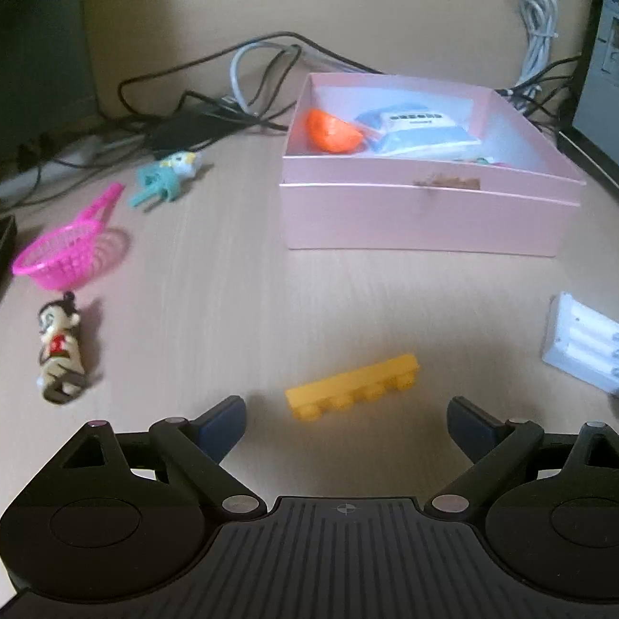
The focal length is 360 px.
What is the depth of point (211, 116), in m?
0.32
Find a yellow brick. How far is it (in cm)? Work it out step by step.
Pixel: (353, 385)
Edge pixels: (289, 408), (419, 368)
Span in pixels = √((419 − 289)² + (408 − 368)²) = 136 px
True span ≈ 6.4 cm
Depth = focal length × true span ÷ span in pixels = 360 × 6.4 ÷ 136 = 16.9 cm
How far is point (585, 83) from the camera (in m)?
0.28
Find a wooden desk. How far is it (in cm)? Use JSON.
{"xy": [228, 284], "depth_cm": 21.0}
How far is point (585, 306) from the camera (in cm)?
18.9
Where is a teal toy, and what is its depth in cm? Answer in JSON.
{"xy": [165, 177], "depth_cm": 24.9}
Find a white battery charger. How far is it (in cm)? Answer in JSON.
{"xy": [594, 346], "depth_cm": 17.5}
